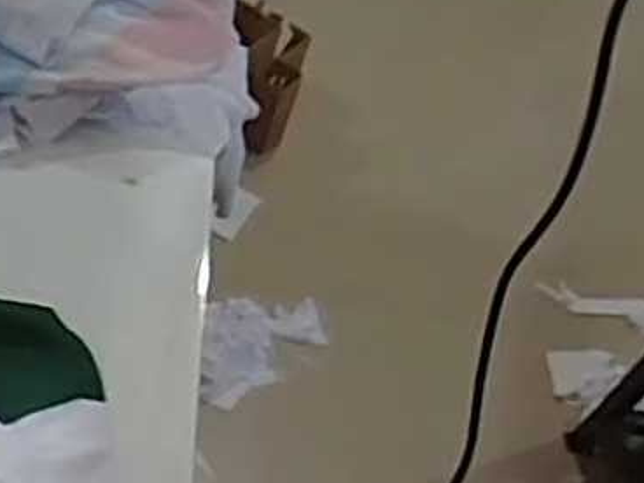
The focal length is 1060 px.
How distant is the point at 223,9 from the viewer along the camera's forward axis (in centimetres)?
102.8

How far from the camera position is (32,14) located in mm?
918

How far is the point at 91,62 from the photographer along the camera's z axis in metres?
0.94

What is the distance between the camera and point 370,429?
6.237ft

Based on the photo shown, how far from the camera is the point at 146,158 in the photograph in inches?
37.38

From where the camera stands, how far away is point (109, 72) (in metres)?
0.94

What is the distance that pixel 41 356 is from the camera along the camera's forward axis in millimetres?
756
